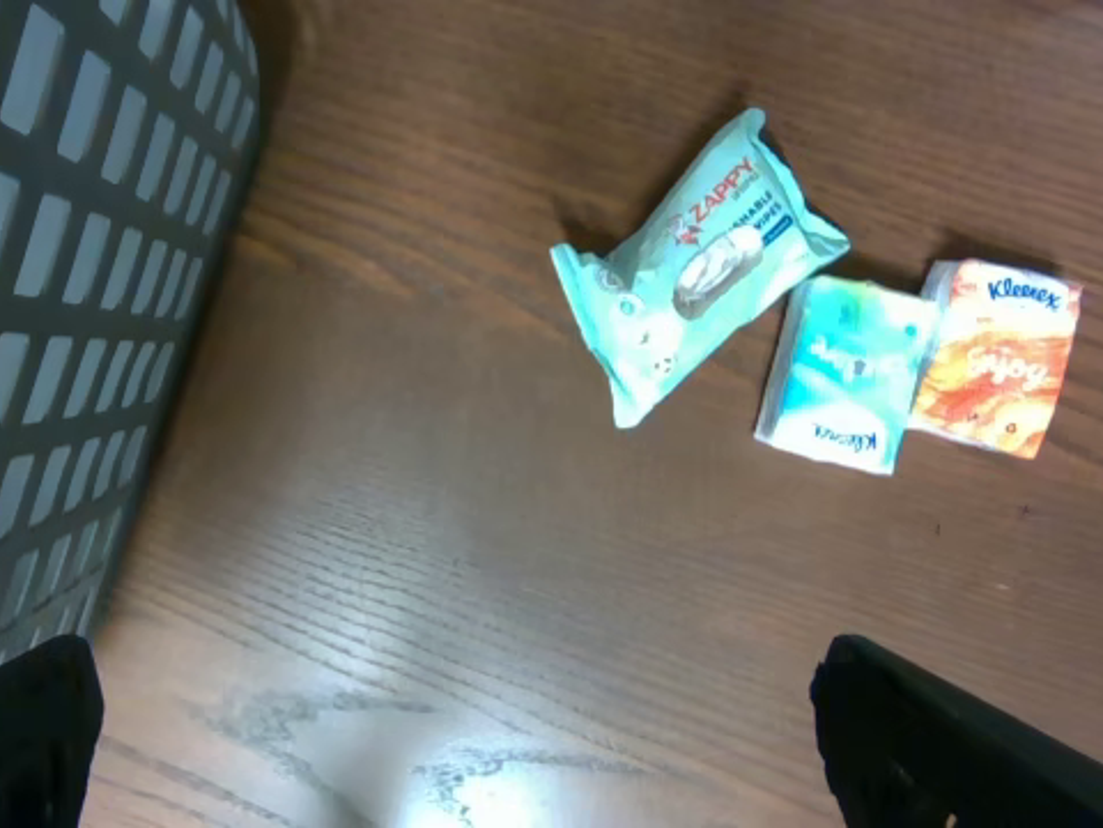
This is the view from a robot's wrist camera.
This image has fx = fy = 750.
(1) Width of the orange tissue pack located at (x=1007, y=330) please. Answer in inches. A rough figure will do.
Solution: About 2 inches
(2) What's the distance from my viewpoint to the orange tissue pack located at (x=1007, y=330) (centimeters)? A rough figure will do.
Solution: About 30 centimeters
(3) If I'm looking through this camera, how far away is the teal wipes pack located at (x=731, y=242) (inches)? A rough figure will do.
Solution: About 12 inches
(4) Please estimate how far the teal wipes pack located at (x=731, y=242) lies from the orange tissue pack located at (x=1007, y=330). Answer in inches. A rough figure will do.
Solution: About 5 inches
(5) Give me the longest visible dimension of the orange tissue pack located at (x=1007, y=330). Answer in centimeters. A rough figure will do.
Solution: About 7 centimeters
